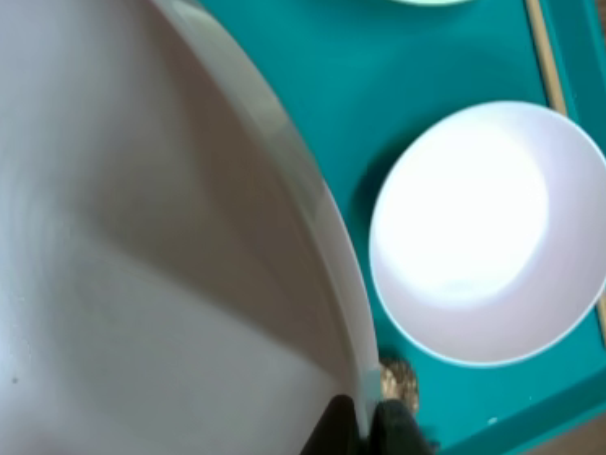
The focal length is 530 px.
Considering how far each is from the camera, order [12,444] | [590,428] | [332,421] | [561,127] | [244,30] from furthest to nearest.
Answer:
[590,428], [244,30], [561,127], [12,444], [332,421]

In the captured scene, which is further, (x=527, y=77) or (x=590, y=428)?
(x=590, y=428)

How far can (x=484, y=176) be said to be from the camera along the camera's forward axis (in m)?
0.260

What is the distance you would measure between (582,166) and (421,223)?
8.1 cm

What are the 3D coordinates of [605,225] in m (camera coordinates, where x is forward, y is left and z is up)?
(0.232, -0.142, 0.001)

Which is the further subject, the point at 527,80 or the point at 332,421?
the point at 527,80

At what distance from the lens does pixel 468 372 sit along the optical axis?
289 millimetres

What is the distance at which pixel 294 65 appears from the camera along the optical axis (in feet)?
0.811

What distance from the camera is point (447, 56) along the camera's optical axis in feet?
0.827

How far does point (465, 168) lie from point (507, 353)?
93 millimetres

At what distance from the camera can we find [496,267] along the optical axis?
0.892 ft

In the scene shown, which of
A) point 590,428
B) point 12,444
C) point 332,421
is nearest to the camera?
point 332,421

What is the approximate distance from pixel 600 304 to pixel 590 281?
2.40 inches

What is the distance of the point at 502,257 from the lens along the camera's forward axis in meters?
0.271

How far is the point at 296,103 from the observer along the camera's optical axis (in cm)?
25.1

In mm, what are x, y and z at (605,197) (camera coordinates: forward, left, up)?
(229, -139, 14)

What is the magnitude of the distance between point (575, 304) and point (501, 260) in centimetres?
4.5

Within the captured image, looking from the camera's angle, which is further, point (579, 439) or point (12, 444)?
point (579, 439)

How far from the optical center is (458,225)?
0.266m

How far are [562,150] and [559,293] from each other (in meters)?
0.071

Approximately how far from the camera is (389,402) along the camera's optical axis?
87 millimetres

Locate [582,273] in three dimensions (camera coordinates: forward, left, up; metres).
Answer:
(0.243, -0.136, -0.023)

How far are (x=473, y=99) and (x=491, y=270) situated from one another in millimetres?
90
